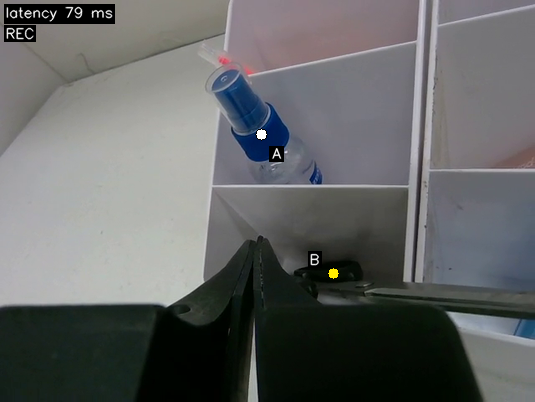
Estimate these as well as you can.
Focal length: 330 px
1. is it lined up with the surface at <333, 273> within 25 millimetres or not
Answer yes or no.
no
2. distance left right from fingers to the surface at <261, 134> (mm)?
2 millimetres right
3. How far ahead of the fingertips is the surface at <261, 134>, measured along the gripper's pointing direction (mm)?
35 millimetres
